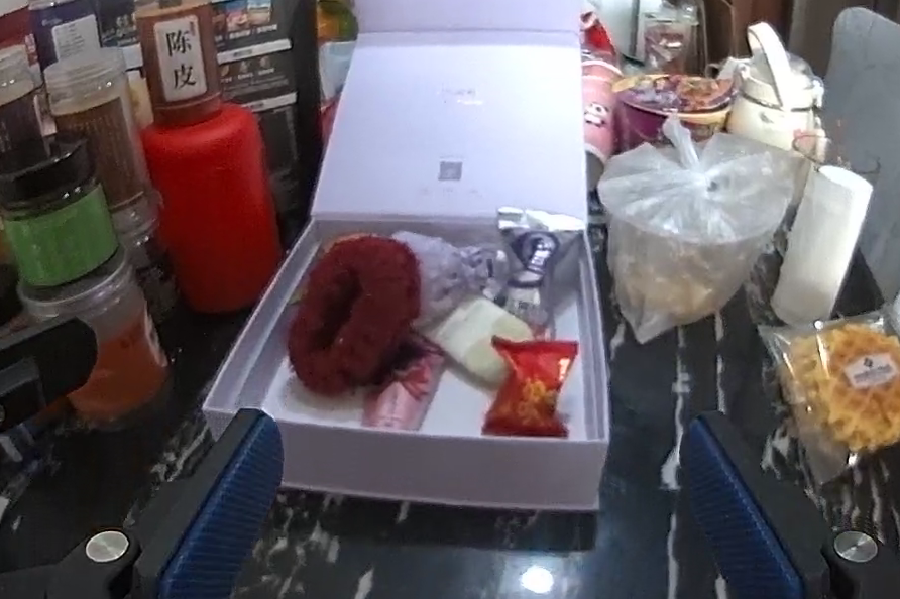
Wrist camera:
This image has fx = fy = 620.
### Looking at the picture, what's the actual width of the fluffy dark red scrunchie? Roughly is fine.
Approx. 7cm.

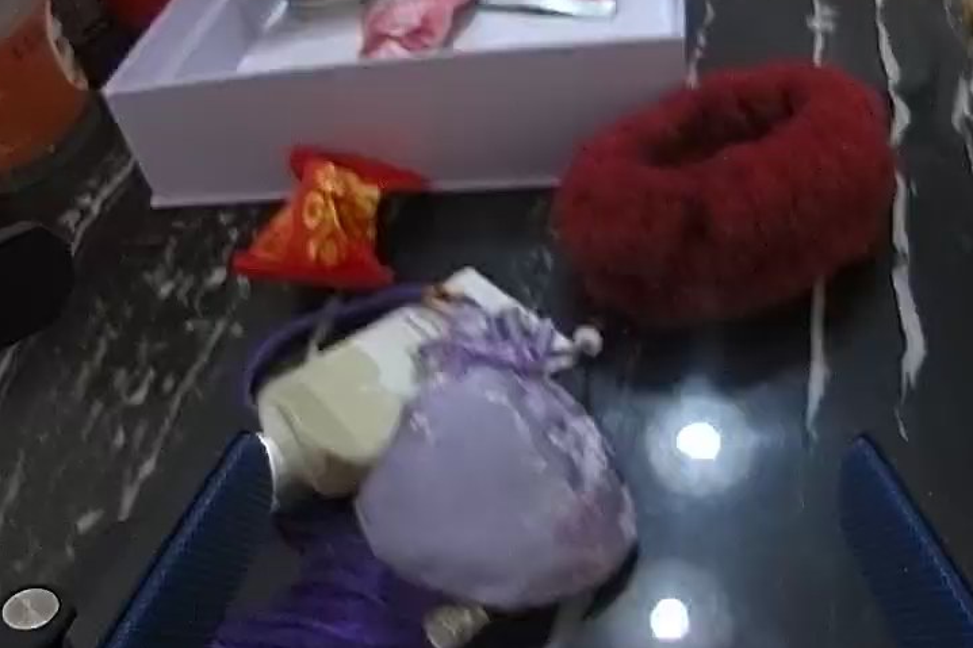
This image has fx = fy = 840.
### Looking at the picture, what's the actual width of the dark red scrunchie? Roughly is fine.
Approx. 7cm.

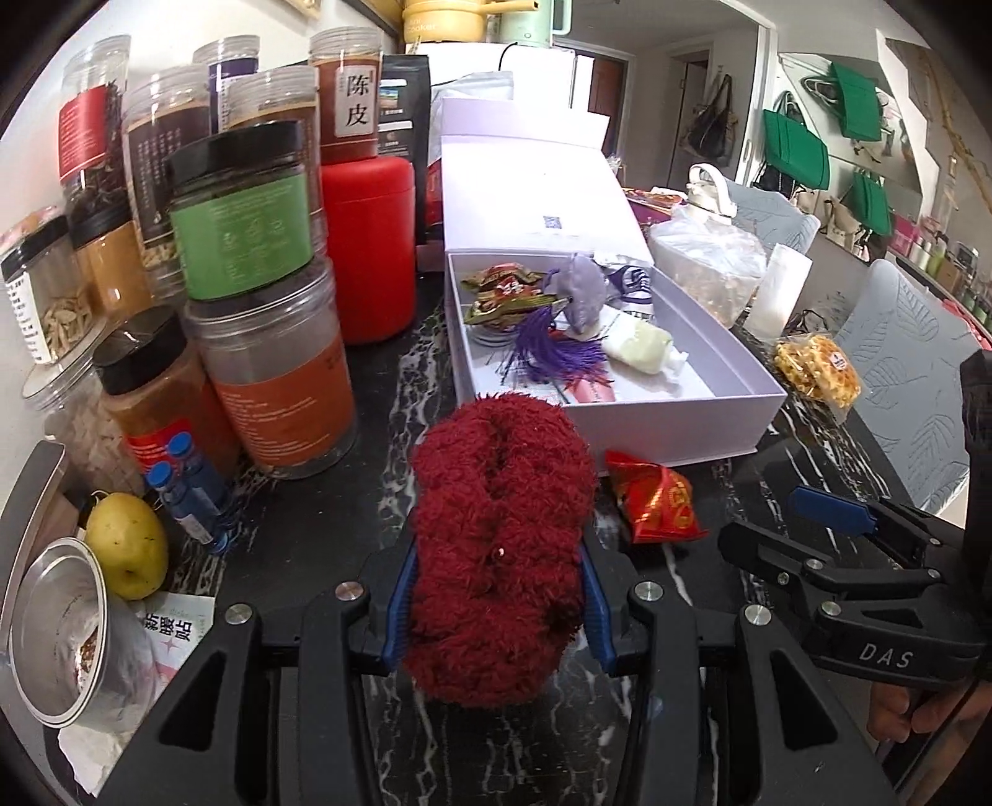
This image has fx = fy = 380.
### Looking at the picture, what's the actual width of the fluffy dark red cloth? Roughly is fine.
Approx. 4cm.

